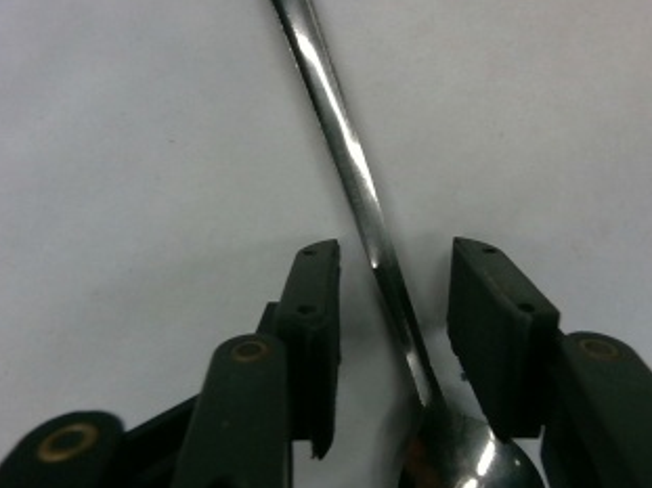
what is distance between the surface at (372,120) and the polished steel spoon near (376,254)
I need it in millimeters. A rough figure will do. Say it as you would aloud.
Thirty-two millimetres
Give me the depth of the surface at (650,206). I need it in millimeters. A rough figure will do. Say it as you would aloud.
One hundred eight millimetres
Does the surface at (611,311) fall at a range of less than 200 millimetres from the camera?
Yes
The surface at (596,139) — depth in millimeters? A rough figure will do. Say it as you would aloud.
One hundred seven millimetres
Along the viewing direction, how far away is the polished steel spoon near (376,254) in millimeters? A rough figure will do. Say it as you would aloud.
One hundred ten millimetres
53 millimetres — is the surface at (430,388) closer than that to the camera?
No
Give the depth of the surface at (145,352) relative to the camera. I need it in millimeters. A rough figure will do. Say it as you would aloud.
One hundred thirteen millimetres
